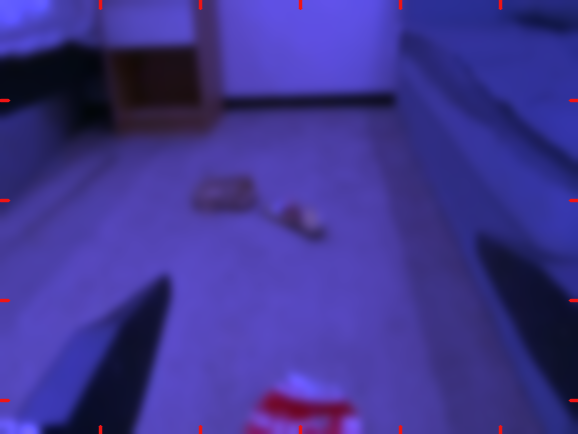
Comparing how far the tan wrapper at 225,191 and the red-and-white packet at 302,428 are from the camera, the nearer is the red-and-white packet.
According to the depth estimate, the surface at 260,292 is 31 inches from the camera.
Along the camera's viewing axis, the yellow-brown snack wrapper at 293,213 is 39 inches out.
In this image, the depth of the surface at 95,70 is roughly 62 inches.
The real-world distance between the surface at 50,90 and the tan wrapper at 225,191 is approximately 30 inches.
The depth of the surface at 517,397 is 22 inches.
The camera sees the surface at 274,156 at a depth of 53 inches.
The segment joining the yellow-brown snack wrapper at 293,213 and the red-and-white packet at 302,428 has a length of 20 inches.
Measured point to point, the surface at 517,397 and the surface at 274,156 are 37 inches apart.
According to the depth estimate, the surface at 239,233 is 38 inches from the camera.
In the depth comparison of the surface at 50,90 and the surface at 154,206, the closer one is the surface at 154,206.
